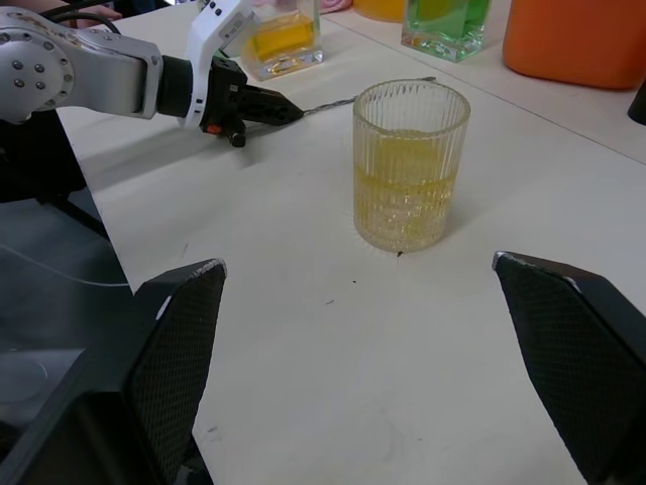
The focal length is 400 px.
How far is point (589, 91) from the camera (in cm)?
41.2
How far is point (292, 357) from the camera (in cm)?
21.9
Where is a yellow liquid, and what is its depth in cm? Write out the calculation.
Position in the image: (402, 189)
Edges: (354, 195), (451, 195)
Apparent size = 451 - 354 = 97 px
Actual size: about 6.4 cm
Depth = focal length * actual size / apparent size = 400 * 6.4 / 97 = 26.4 cm
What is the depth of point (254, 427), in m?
0.194
